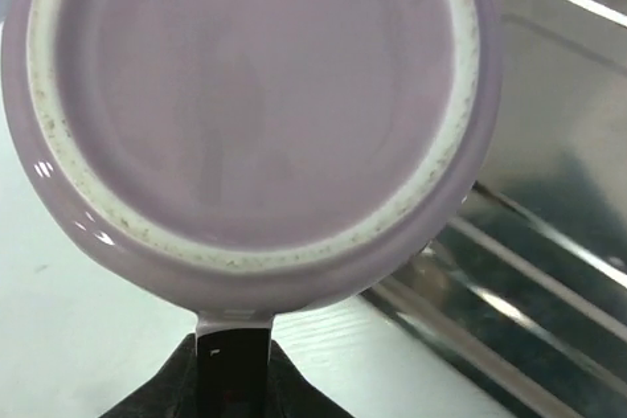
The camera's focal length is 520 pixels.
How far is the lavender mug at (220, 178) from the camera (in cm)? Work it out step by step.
Actual size ≈ 8.6 cm
Opposite edges: (31, 178), (474, 178)
Apparent size = 474 - 31 = 443 px
Distance from the camera = focal length * actual size / apparent size = 520 * 8.6 / 443 = 10.1 cm
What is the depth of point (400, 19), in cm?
10.3
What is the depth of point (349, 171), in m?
0.10
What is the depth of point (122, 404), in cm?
9.4
